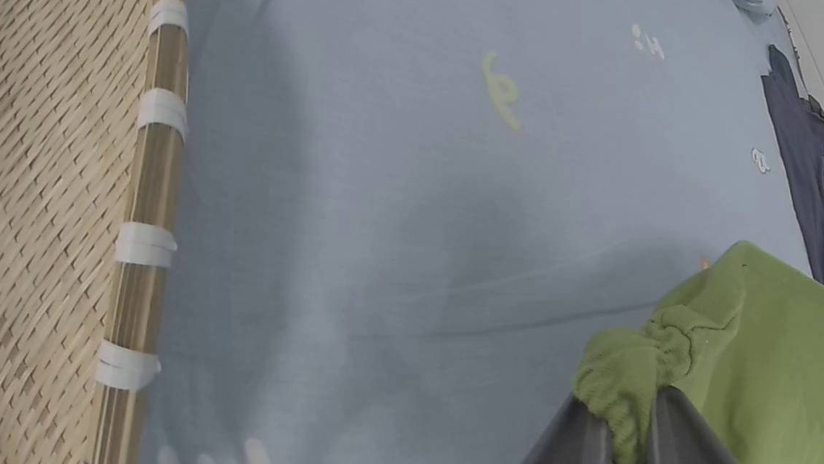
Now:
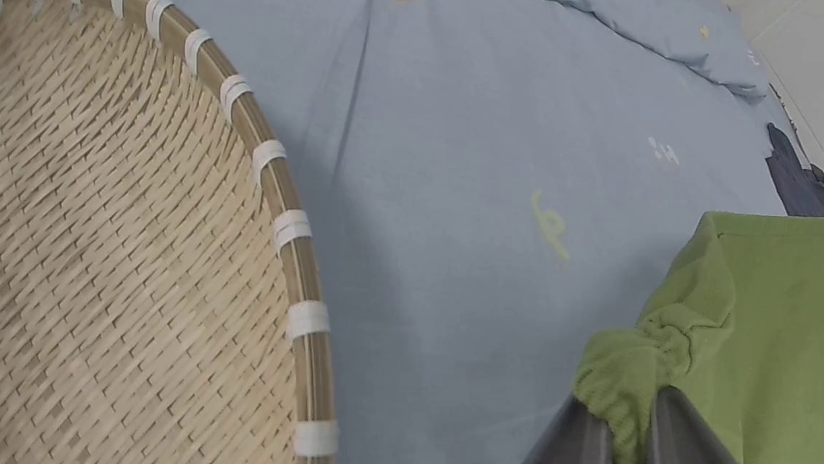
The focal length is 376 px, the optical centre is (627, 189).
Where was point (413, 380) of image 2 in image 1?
[311, 233]
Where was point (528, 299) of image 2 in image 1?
[460, 162]
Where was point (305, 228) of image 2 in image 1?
[177, 19]
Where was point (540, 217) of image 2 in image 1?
[489, 79]
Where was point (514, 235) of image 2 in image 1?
[455, 92]
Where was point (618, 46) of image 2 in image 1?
out of view
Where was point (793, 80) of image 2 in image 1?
[803, 8]
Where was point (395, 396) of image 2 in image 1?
[289, 250]
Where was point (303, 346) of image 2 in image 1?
[141, 141]
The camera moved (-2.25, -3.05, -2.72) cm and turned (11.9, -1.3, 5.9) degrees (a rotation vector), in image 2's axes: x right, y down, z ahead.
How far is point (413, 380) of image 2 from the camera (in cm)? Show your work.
Same point in image 1: (311, 233)
Lens distortion: too large to triangulate
Estimated depth ≈ 14.3 cm
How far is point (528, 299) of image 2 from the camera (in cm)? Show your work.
Same point in image 1: (460, 162)
Lens distortion: too large to triangulate
Estimated depth ≈ 20.9 cm
